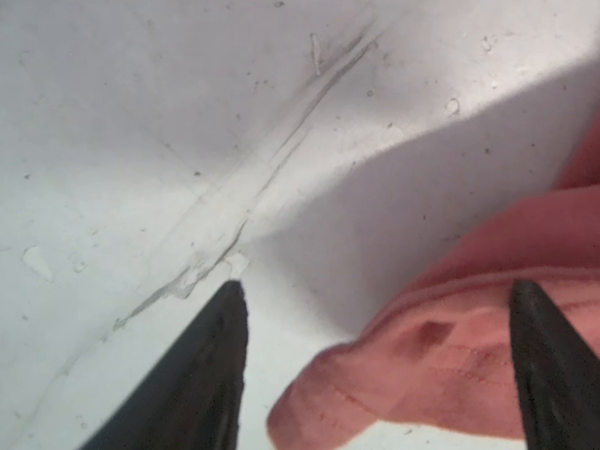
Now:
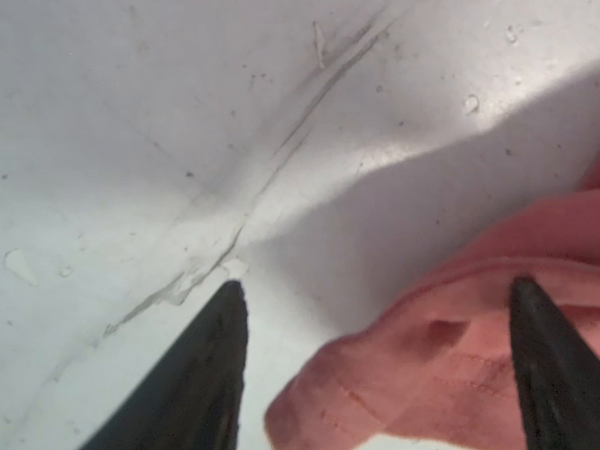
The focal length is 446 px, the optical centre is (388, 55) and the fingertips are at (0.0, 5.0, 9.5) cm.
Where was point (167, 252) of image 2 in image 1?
[174, 247]
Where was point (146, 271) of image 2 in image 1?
[155, 266]
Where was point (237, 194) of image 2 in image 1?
[241, 191]
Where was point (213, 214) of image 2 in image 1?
[218, 210]
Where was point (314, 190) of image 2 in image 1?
[311, 187]
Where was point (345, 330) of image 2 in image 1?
[341, 329]
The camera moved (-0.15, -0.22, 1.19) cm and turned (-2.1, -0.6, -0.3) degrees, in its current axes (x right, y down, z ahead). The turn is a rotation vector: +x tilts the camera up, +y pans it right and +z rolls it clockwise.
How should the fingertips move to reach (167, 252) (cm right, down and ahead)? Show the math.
Same point in image 1: (174, 247)
Lens distortion: small
Without the rotation = (174, 247) rotated by (2.1, 0.6, 0.3) degrees = (182, 226)
Shift in y = 226 − 252 = -26 px
Pixels from centre = 226 − 55 = 171 px
Depth = (focal length × move down − pixels from centre × move ahead) ÷ shift = (446 × (-0.22) − 171 × 1.19) ÷ (-26) = (-98.12 − 203.49) ÷ (-26) = -301.61 ÷ (-26) = 11.6 cm
Right of the camera ≈ -5.8 cm
Down from the camera ≈ 4.8 cm
From the fingertips = (right, down, depth) − fingertips = (-5.8, 4.8, 11.6) − (0.0, 5.0, 9.5) = (-5.8, -0.2, 2.1) cm
Between the fingers? no
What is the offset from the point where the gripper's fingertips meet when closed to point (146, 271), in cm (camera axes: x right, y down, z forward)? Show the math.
Same point in image 1: (155, 266)
Lens distortion: small
Without the rotation = (155, 266) rotated by (2.1, 0.6, 0.3) degrees = (164, 244)
Shift in y = 244 − 271 = -27 px
Pixels from centre = 244 − 55 = 189 px
Depth = (focal length × move down − pixels from centre × move ahead) ÷ shift = (446 × (-0.22) − 189 × 1.19) ÷ (-27) = (-98.12 − 224.91) ÷ (-27) = -323.03 ÷ (-27) = 12.0 cm
Right of the camera ≈ -6.5 cm
Down from the camera ≈ 5.5 cm
From the fingertips = (right, down, depth) − fingertips = (-6.5, 5.5, 12.0) − (0.0, 5.0, 9.5) = (-6.5, 0.5, 2.5) cm
Between the fingers? no
